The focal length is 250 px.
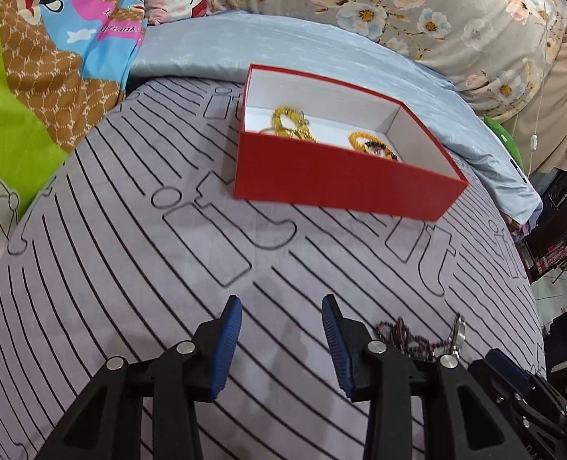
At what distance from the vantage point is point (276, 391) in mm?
126

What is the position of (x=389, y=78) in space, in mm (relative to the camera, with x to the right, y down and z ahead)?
(287, -412, 531)

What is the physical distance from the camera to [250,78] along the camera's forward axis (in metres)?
0.265

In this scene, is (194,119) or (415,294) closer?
(415,294)

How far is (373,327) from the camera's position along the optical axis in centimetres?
16.4

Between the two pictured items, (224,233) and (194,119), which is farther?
(194,119)

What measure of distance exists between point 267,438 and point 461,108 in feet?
3.828

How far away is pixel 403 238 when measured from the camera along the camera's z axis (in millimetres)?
222

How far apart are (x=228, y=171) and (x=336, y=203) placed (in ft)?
0.342

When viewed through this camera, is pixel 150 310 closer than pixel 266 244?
Yes

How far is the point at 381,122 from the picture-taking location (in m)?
0.336

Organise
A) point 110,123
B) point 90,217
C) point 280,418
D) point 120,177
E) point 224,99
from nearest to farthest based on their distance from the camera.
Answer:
point 280,418 < point 90,217 < point 120,177 < point 110,123 < point 224,99

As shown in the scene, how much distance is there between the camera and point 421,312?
0.179 metres

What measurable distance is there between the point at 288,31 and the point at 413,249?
831 millimetres

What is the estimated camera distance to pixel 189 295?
14.8 centimetres

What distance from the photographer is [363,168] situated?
0.595 feet

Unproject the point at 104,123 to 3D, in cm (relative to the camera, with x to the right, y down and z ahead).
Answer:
(-22.6, -13.7, 23.0)

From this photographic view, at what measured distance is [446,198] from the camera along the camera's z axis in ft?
0.709

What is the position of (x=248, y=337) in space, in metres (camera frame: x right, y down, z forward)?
(-0.022, 0.067, 0.142)

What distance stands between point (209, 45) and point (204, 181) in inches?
14.92

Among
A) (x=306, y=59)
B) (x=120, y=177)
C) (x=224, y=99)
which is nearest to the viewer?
(x=120, y=177)

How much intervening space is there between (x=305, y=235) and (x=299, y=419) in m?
0.137

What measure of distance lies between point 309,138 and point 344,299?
0.193 meters
